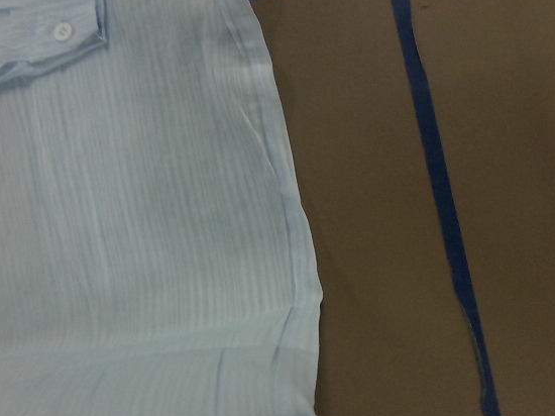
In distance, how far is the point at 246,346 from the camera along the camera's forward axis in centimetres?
24.4

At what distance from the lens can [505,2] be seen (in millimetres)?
244

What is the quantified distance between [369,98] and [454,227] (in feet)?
0.278

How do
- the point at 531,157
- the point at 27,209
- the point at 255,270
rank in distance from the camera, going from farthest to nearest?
the point at 27,209 → the point at 255,270 → the point at 531,157

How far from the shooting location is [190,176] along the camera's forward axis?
0.925 feet

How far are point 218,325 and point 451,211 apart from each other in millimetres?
150

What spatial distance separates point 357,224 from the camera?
0.264 m

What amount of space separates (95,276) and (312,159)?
15.7 cm

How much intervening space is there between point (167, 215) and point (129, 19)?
123 millimetres

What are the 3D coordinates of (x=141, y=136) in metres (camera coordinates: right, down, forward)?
(-0.084, -0.044, 0.288)

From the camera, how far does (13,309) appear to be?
0.311 metres

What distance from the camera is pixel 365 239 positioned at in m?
0.264

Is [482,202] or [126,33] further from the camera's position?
[126,33]

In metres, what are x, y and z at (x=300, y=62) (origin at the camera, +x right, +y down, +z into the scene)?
(0.013, -0.084, 0.267)

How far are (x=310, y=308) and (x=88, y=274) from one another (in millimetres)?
144

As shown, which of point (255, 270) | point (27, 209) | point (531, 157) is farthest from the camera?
point (27, 209)

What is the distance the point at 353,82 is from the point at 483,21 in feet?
0.243

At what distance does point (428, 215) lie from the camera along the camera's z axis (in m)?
0.256

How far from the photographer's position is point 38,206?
12.01 inches

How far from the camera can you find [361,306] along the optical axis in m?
0.266

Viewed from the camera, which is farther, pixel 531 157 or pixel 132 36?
pixel 132 36

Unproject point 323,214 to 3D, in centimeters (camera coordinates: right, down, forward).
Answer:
(2.6, 0.4, 26.8)
